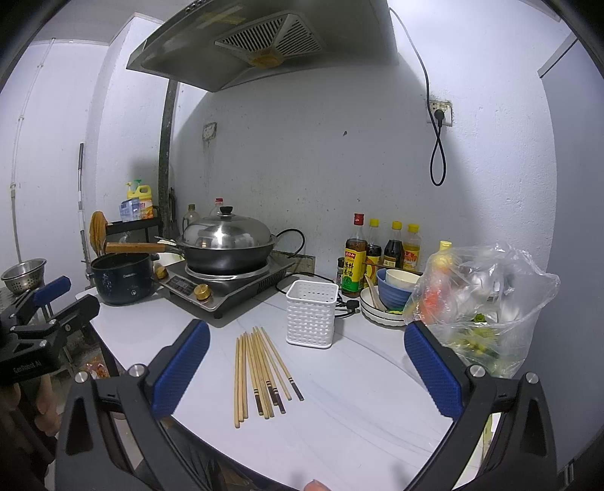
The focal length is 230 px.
<question>Depth-wise, the surface at column 398, row 87 or the surface at column 380, row 388: which comes first? Use a full sentence.</question>
<answer>In this photo, of the surface at column 398, row 87 and the surface at column 380, row 388, the one closer to the camera is the surface at column 380, row 388.</answer>
<question>How far from the camera would you say the surface at column 239, row 382 is in millimetres? Use a full sentence.</question>
<answer>The depth of the surface at column 239, row 382 is 352 mm.</answer>
<question>what is distance of the surface at column 277, row 154 to the camera
(in millimetres) Use a full sentence.</question>
<answer>Measured from the camera, the surface at column 277, row 154 is 863 mm away.</answer>
<question>Camera-wise, the surface at column 253, row 121 or the surface at column 441, row 295, which is closer? Use a full sentence.</question>
<answer>Of the surface at column 441, row 295 and the surface at column 253, row 121, the one nearer the lens is the surface at column 441, row 295.</answer>
<question>Under 2000 mm from the camera, the surface at column 130, row 187?</question>
<answer>Yes.</answer>
<question>How far would I have to move to get from the surface at column 277, row 154 to the surface at column 380, row 388 in a straight line in millimetres? Use a full sentence.</question>
<answer>The real-world distance between the surface at column 277, row 154 and the surface at column 380, row 388 is approximately 852 mm.</answer>
